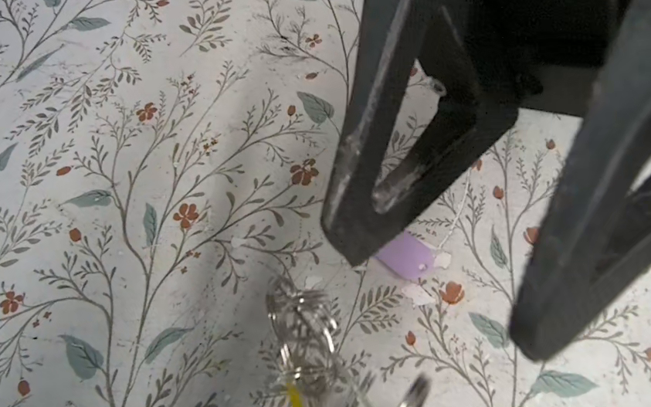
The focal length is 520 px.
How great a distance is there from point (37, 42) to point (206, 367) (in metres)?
0.298

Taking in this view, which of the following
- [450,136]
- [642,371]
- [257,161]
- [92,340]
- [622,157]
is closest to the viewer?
[622,157]

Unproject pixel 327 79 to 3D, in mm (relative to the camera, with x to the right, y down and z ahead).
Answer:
(3, -81, 363)

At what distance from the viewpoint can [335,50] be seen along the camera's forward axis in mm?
376

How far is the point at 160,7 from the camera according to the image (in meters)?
0.428

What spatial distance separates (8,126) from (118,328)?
0.182m

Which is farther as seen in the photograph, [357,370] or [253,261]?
[253,261]

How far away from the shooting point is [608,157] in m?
0.081

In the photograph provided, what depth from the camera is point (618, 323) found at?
0.254 m

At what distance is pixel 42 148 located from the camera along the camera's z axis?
37.2cm

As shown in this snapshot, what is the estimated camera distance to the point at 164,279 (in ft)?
1.011

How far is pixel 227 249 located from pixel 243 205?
0.028 m

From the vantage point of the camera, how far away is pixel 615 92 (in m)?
0.083

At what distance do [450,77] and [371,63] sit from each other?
0.035 m

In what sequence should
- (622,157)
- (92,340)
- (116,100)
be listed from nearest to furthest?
(622,157), (92,340), (116,100)

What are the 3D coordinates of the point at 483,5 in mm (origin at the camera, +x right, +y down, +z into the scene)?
(44, -51, 139)

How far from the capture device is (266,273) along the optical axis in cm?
30.1

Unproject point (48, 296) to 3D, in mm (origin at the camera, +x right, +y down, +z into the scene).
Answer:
(-158, 50, 314)

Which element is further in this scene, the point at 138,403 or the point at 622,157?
the point at 138,403

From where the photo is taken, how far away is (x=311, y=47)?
1.248 ft

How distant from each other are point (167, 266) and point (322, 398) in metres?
0.117

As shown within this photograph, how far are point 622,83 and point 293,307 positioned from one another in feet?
0.717

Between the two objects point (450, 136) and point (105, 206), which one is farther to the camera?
point (105, 206)
